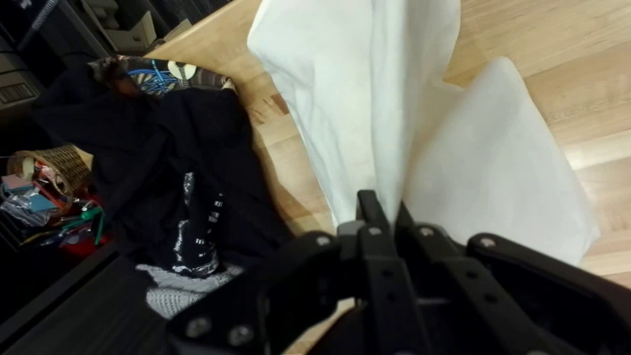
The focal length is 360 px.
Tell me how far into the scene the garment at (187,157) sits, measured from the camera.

44.8 cm.

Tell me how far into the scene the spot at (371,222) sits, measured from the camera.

13.7 cm.

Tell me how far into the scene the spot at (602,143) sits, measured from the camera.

33.9 cm.

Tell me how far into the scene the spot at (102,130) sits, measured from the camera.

43.9 cm.

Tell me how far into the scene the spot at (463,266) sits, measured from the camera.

10.0 cm.

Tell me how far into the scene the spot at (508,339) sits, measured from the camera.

7.2 cm.

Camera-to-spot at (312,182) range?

44.3 cm.

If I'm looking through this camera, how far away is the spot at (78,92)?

43.8 cm.

